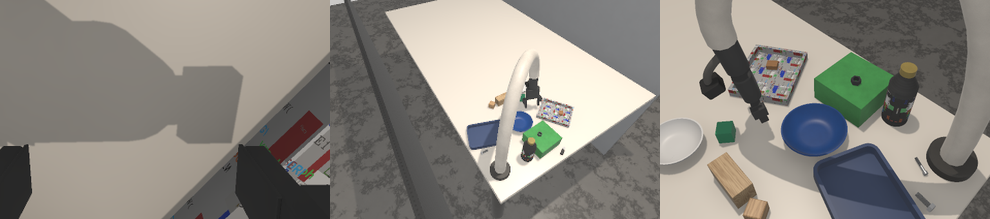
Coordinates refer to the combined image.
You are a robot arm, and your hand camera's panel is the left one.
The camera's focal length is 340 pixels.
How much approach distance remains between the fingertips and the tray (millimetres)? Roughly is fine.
6 mm
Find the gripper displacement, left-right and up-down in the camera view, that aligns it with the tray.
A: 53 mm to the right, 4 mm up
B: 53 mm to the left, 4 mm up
A: 53 mm to the right, 4 mm up
